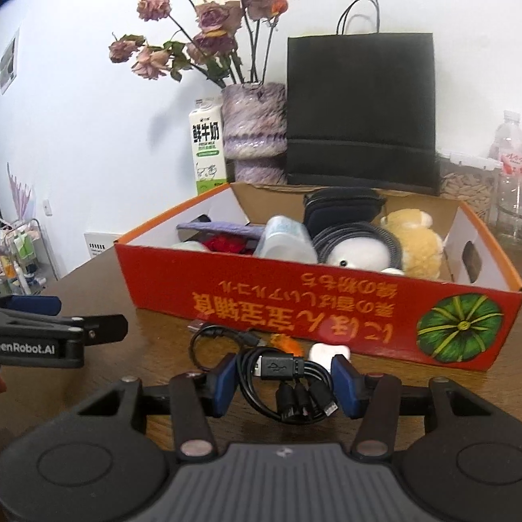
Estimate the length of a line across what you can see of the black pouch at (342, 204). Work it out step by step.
Physical size ~ 3.5 cm
Opposite edges: (337, 186), (347, 223)
Size in pixels = sqrt((347 - 337)**2 + (223 - 186)**2) = 38 px
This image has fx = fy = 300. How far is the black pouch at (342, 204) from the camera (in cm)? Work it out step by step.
Distance from the camera = focal length * physical size / size in pixels = 300 * 3.5 / 38 = 27.6 cm
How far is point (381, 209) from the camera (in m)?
0.261
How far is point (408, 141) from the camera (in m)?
0.403
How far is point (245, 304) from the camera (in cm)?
22.0
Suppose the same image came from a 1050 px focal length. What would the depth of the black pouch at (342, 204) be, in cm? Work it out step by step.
Distance from the camera = focal length * physical size / size in pixels = 1050 * 3.5 / 38 = 96.7 cm
